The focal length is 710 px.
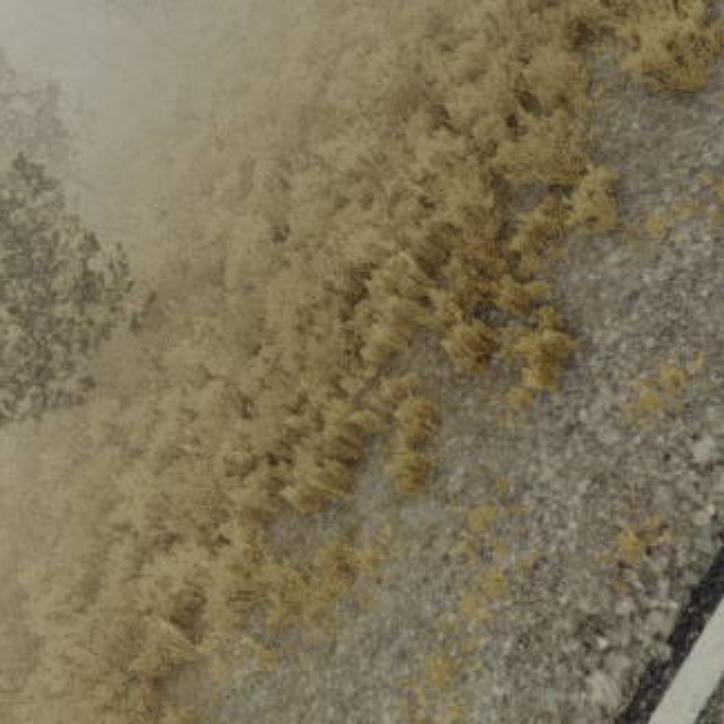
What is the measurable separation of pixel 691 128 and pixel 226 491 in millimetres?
5103

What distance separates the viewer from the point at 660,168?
507 cm

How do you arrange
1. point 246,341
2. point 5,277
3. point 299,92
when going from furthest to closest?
1. point 299,92
2. point 5,277
3. point 246,341

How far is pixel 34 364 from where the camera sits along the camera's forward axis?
29.1 feet

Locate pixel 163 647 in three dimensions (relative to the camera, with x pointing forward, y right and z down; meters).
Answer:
(6.40, -1.72, 2.42)

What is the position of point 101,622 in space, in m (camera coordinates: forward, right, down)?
(7.37, -2.61, 2.56)

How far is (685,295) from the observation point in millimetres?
4441

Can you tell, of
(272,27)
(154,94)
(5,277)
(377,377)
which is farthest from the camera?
(154,94)

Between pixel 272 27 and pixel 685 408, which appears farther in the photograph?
pixel 272 27

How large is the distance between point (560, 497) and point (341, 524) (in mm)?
1929

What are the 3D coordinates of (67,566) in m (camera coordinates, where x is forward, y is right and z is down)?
(8.30, -3.35, 2.28)

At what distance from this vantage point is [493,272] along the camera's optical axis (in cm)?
543

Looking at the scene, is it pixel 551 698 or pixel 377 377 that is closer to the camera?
pixel 551 698

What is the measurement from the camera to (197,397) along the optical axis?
25.9 ft

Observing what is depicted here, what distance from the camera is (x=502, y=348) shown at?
5.30 metres

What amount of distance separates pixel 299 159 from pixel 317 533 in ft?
19.2

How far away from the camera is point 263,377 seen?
782 centimetres

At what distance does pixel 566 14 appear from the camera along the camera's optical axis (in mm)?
6913

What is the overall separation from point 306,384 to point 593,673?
368 cm

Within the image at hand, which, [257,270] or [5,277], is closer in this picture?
[257,270]

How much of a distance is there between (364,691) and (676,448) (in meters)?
2.50

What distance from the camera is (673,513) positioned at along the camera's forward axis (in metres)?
3.87

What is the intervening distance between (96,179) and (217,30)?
494 centimetres
